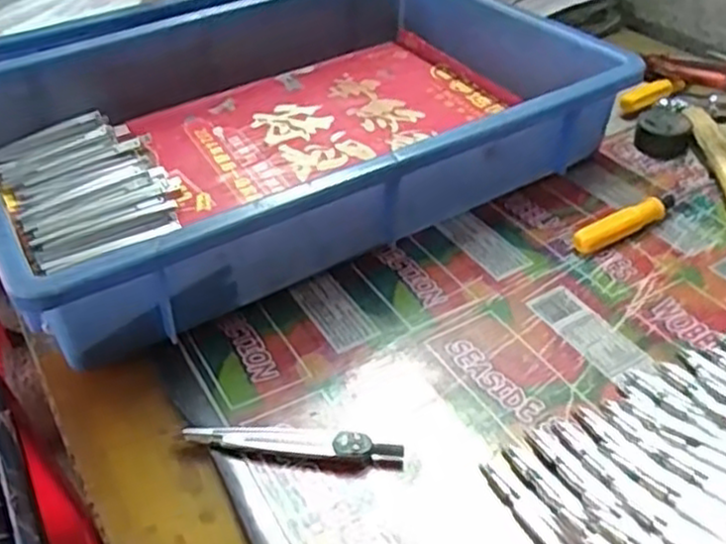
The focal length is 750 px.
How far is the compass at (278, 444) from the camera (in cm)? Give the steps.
Endpoints: (183, 438), (405, 449)
True span ≈ 11.0 cm
Span in the image = √((405 − 183)² + (449 − 438)²) = 222 px
Distance from the camera = focal length × true span ÷ span in the image = 750 × 11.0 ÷ 222 = 37.2 cm
